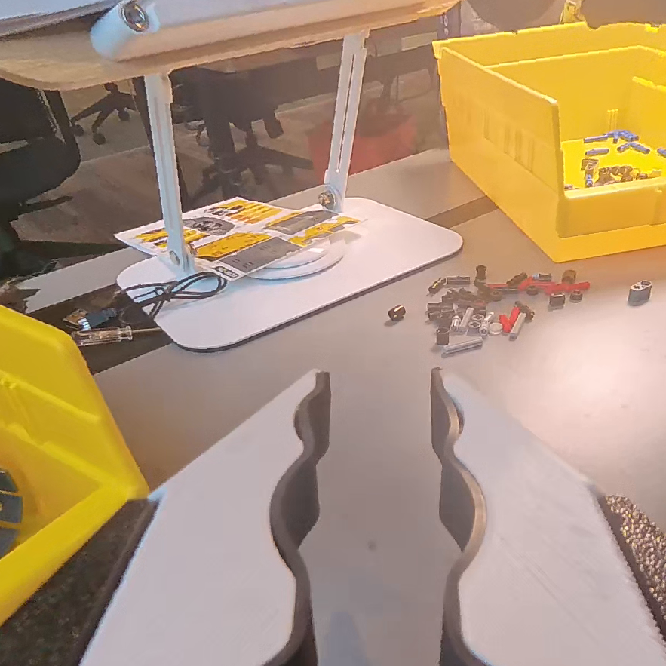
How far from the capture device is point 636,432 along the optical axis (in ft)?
0.867

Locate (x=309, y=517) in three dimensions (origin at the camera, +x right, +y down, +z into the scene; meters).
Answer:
(-0.004, 0.034, 0.106)

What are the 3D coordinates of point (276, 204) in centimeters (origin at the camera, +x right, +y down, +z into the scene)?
(-4.6, -10.9, 60.3)

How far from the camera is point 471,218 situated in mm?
515

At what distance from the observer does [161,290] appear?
431 mm

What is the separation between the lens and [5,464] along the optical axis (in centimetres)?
26.6

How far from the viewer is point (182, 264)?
0.452 metres

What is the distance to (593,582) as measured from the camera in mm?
73

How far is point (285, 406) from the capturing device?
0.120 meters

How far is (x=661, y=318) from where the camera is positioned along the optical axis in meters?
0.345

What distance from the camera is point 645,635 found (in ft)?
0.211
